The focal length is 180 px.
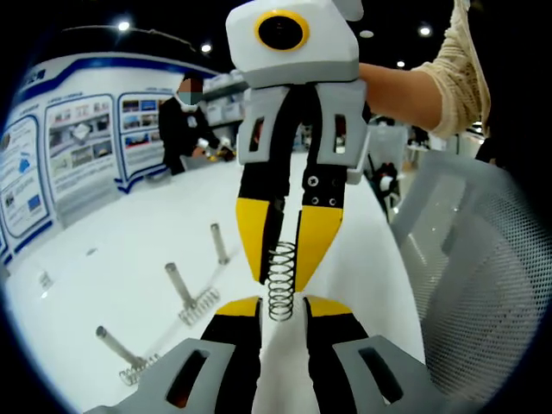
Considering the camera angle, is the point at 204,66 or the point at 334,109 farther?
the point at 204,66

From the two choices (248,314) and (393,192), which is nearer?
(248,314)

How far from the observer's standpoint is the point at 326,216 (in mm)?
83

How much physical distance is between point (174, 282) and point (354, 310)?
17.7cm

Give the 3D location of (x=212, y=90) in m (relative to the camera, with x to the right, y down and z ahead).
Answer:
(-0.950, -1.734, 2.057)

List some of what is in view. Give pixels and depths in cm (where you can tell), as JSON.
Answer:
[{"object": "loose spring", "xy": [281, 289]}, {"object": "coil", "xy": [138, 371]}, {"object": "bare pin", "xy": [220, 243], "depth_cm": 22.4}]

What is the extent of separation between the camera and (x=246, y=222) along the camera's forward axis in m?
0.10

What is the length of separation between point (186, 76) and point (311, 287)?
160.0 cm

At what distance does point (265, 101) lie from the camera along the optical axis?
10.5 cm

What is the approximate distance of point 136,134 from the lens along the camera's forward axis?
151.6 centimetres

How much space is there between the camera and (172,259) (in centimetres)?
24.6

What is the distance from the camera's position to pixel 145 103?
59.17 inches

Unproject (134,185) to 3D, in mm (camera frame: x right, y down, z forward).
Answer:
(-1674, -303, 1622)

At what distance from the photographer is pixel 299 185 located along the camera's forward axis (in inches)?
22.16

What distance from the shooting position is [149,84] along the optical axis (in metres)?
1.45

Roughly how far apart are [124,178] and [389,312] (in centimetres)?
232.2

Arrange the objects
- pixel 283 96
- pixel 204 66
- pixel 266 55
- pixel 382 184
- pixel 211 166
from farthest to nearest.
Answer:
pixel 204 66 → pixel 211 166 → pixel 382 184 → pixel 283 96 → pixel 266 55

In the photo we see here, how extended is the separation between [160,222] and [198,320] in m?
0.32
